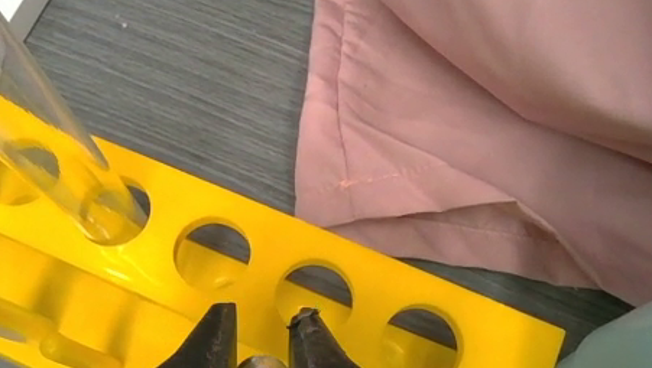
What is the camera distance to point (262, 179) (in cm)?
28.1

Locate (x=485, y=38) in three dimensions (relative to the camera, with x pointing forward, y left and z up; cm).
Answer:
(23.4, -5.6, 5.1)

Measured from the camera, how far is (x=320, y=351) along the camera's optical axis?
0.108m

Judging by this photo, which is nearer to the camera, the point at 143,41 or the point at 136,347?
the point at 136,347

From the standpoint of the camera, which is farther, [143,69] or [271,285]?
[143,69]

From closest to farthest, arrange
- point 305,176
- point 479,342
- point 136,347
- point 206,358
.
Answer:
point 206,358 → point 479,342 → point 136,347 → point 305,176

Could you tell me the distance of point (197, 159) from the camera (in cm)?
28.3

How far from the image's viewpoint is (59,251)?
17.1cm

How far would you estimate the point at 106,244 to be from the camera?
6.73 inches

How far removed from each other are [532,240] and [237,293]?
14.6 centimetres

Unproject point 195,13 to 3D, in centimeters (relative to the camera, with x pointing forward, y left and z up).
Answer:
(31.2, 6.5, 8.3)

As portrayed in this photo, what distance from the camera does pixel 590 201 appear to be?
11.02 inches

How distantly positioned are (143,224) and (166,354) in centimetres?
7.8

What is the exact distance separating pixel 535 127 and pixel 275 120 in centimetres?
11.5

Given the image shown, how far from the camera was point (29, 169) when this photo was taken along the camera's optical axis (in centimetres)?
13.5

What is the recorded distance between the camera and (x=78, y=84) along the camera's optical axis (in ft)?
0.962

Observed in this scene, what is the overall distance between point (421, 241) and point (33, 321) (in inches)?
6.09

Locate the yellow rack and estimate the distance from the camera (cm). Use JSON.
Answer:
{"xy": [503, 357], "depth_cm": 16.8}
